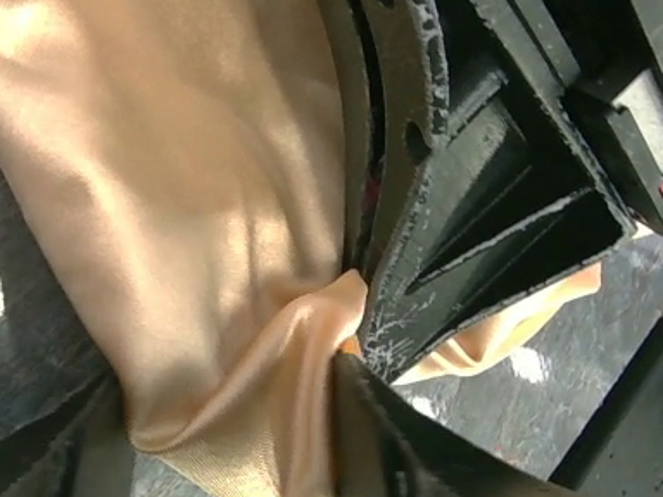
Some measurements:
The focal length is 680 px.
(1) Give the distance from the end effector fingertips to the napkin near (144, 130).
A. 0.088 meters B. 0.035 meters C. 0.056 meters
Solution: C
